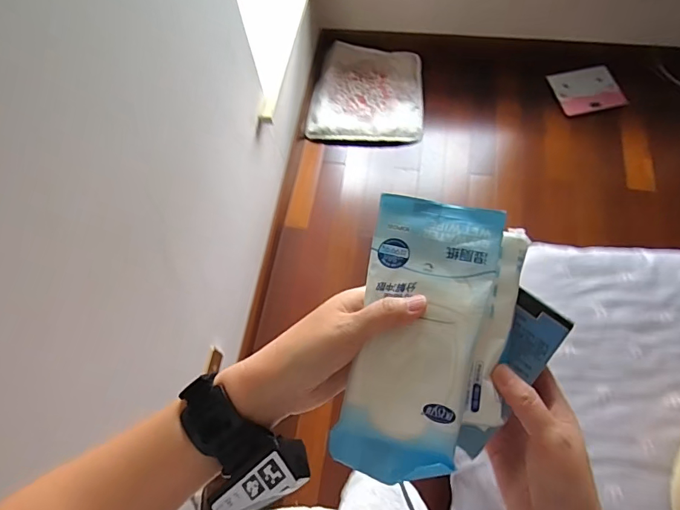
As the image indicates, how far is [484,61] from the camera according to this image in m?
1.766

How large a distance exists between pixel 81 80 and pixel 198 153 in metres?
0.302

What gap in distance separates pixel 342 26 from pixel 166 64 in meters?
1.372

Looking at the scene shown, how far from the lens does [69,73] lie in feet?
2.051

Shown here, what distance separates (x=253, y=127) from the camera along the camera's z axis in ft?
3.914

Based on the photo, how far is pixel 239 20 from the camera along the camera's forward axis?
1.003 meters

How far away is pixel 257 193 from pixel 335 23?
3.564ft

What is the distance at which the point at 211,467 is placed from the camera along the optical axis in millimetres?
314

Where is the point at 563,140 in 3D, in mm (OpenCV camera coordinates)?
(818, -420, 1631)

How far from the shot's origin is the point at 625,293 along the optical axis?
0.879 meters

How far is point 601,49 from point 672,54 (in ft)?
0.848

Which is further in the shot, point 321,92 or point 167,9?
point 321,92

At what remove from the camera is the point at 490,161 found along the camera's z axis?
1643 mm

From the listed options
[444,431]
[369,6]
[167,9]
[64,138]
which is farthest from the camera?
[369,6]

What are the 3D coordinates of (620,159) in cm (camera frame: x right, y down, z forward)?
(100.2, -34.2, 158.7)

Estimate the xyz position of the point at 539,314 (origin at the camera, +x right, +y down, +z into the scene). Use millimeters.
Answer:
(148, 44, 329)

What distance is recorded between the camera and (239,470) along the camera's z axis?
305 millimetres

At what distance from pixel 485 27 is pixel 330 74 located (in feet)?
2.388

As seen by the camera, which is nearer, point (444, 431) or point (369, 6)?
point (444, 431)

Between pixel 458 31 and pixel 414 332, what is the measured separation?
6.583ft

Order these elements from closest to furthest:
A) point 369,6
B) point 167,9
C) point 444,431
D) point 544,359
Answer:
point 444,431
point 544,359
point 167,9
point 369,6

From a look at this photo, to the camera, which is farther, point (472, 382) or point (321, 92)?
point (321, 92)

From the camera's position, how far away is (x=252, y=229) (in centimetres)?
126.7
